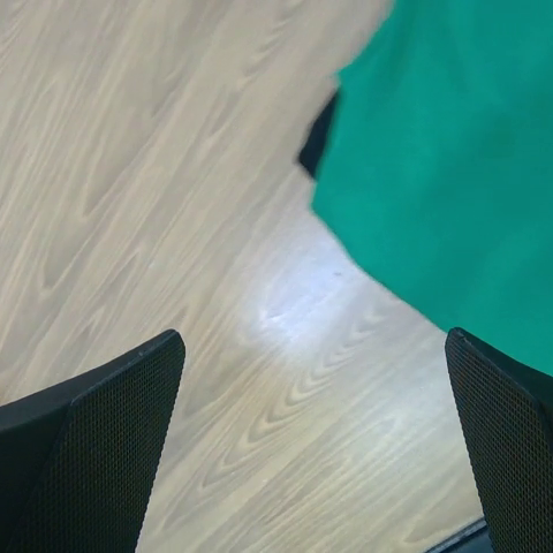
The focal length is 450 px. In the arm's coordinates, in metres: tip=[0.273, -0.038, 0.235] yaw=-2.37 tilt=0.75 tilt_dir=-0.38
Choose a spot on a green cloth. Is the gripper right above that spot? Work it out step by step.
Green cloth: pixel (507, 169)
Where the gripper would land: (396, 270)
Gap right in the picture ≈ 0.058 m
Gap up in the picture ≈ 0.057 m
Picture right, in the arm's axes = (cos(yaw), sin(yaw)) = (cos(-2.37), sin(-2.37)) = (-0.717, -0.697)
Picture up, in the arm's axes = (-sin(yaw), cos(yaw)) = (0.697, -0.717)
Move = gap right × picture right + gap up × picture up = 0.058 × (-0.717, -0.697) + 0.057 × (0.697, -0.717) = (-0.002, -0.081) m
Goal = tip + move = (0.273, -0.038) + (-0.002, -0.081) = (0.271, -0.119) m
Length of the move = √((-0.002)² + (-0.081)²) = 0.081 m
Lined up (within 0.02 m)? 0.081 ≥ 0.02, so no
